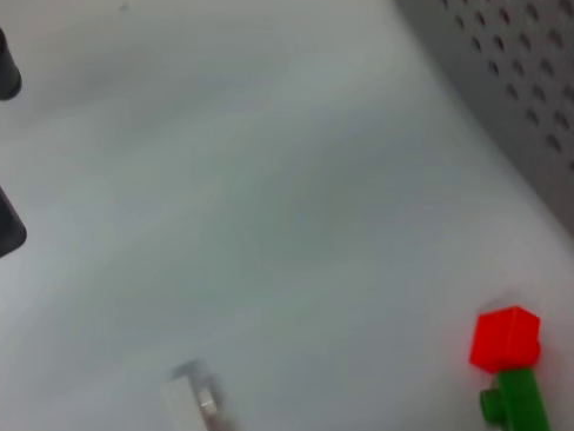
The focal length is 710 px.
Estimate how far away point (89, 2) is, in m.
0.32
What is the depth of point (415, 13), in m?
0.25
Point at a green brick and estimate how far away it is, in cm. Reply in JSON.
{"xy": [512, 406], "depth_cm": 19.8}
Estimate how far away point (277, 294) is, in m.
0.24
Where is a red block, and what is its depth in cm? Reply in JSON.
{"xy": [505, 343], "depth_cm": 20.4}
